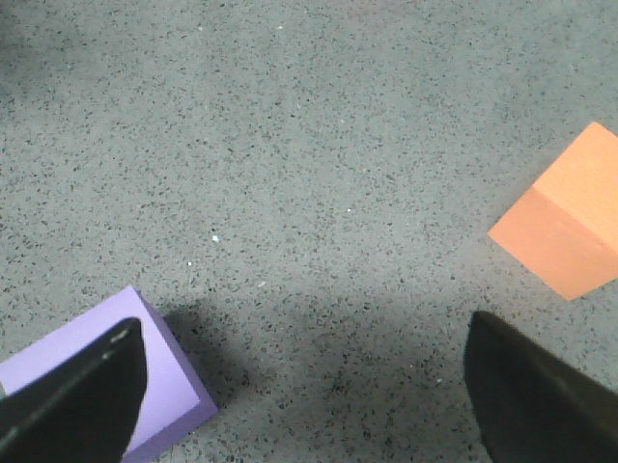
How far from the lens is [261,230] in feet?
0.948

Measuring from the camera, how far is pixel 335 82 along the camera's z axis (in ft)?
1.116

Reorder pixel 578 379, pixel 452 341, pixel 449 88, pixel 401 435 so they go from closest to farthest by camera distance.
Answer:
pixel 578 379
pixel 401 435
pixel 452 341
pixel 449 88

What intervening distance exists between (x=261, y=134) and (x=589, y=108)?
0.771 ft

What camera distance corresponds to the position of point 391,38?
0.361 metres

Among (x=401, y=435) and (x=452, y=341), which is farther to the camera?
(x=452, y=341)

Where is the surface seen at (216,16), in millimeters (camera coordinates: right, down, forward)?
(-67, -153, 360)

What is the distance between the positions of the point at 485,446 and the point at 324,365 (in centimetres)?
9.1

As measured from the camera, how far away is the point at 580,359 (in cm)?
26.7

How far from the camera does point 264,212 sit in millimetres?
294

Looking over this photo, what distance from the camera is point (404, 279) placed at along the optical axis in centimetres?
28.1

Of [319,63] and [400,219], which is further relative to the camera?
[319,63]

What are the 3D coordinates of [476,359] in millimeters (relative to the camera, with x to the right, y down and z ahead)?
(39, 32, 110)

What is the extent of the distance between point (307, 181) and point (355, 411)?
5.46 inches

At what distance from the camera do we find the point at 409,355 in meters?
0.263

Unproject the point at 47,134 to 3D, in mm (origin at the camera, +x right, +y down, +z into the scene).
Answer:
(-166, -55, 309)

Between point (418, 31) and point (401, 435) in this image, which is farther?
point (418, 31)

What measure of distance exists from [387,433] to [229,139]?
0.200 metres

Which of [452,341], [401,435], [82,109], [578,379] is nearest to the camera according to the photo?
[578,379]

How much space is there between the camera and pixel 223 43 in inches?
13.76

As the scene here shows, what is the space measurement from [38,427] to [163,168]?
0.245 meters

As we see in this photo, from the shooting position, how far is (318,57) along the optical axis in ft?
1.146

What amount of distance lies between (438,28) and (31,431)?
14.77 inches
